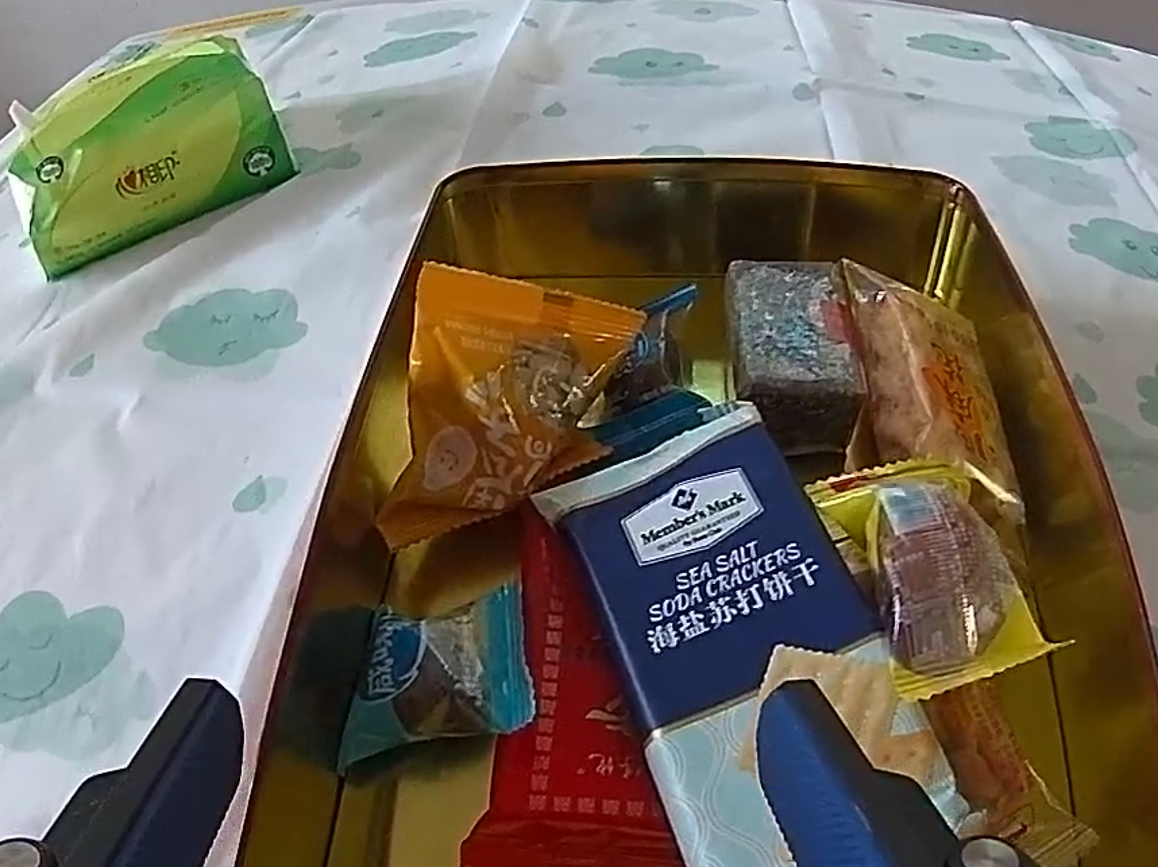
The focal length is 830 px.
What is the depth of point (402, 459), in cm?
22.1
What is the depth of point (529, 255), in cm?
28.5
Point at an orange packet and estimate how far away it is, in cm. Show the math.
Location: (508, 363)
Opposite edges: (485, 517), (534, 283)
Span in pixels = √((534 - 485)² + (517 - 283)²) = 239 px
Real span ≈ 6.1 cm
Distance from the camera = focal length × real span / span in pixels = 830 × 6.1 / 239 = 21.2 cm
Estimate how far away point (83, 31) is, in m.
1.27
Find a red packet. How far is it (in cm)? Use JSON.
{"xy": [575, 813], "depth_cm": 16.3}
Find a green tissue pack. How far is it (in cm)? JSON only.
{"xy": [163, 138], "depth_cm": 33.8}
